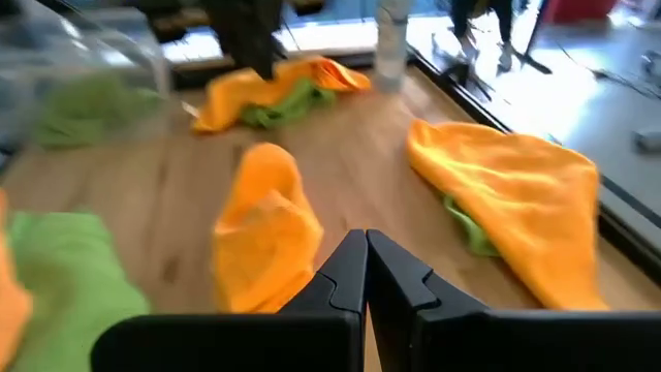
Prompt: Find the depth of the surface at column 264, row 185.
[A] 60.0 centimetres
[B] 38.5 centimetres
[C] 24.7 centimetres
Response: B

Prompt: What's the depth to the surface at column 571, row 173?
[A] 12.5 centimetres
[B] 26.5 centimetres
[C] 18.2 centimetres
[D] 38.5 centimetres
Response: D

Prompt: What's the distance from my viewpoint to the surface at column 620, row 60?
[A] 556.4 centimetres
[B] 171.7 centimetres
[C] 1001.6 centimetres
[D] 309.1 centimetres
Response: D

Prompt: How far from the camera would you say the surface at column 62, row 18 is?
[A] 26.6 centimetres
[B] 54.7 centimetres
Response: B

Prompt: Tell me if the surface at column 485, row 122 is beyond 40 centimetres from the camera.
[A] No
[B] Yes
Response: B

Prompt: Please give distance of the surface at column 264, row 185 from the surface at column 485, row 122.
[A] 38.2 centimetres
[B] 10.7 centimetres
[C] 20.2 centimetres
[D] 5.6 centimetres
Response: A

